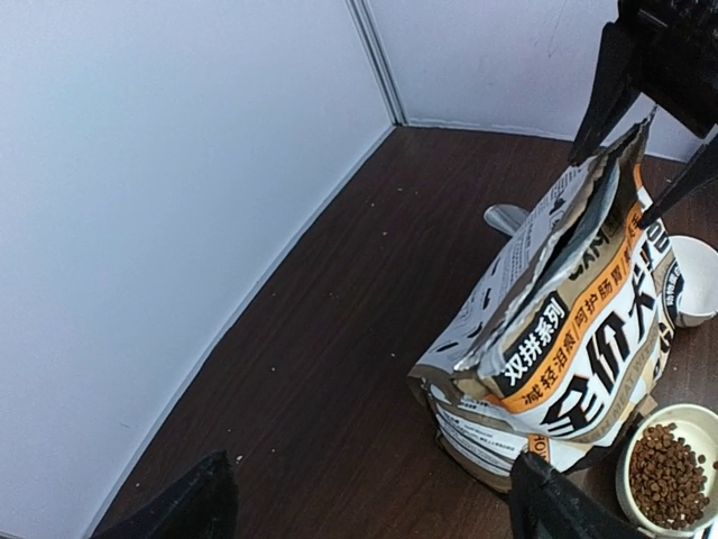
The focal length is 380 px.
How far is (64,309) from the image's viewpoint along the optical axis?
400 millimetres

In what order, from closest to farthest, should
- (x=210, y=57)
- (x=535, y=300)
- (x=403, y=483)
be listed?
(x=535, y=300)
(x=403, y=483)
(x=210, y=57)

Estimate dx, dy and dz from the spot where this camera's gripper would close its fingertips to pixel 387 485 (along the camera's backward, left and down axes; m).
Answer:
(-0.280, -0.020, 0.171)

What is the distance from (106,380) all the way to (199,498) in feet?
1.785

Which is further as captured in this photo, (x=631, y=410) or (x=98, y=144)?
(x=98, y=144)

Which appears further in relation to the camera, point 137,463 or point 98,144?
point 137,463

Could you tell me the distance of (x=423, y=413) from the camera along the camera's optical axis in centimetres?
41.5

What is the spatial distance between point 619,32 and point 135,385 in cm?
68.8

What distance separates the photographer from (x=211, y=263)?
588 mm

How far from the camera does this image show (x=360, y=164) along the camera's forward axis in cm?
78.6

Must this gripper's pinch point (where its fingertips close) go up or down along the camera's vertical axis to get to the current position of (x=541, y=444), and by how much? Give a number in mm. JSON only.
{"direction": "down", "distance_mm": 56}

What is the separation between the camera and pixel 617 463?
0.298 m

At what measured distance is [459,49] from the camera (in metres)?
0.653

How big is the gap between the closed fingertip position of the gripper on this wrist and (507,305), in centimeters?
11.2

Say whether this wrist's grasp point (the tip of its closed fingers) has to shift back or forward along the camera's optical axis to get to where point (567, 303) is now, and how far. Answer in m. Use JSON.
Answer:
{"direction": "forward", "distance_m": 0.085}

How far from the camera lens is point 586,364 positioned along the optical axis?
18.4 cm

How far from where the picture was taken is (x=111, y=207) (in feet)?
1.417

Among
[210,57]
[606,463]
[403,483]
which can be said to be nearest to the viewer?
[606,463]

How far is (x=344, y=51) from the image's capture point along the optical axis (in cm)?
69.6

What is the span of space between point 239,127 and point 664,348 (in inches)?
25.13

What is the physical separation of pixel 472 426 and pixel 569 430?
0.224ft

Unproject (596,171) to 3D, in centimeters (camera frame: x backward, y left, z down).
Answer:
(-17.4, -12.3, -6.0)

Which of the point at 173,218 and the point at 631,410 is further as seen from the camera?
the point at 173,218

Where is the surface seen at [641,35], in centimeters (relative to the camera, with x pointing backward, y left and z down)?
(-13.1, -14.1, -12.7)

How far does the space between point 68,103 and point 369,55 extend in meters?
0.628

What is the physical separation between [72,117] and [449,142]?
0.670m

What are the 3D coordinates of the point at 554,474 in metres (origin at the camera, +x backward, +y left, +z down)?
(-0.075, -0.045, 0.046)
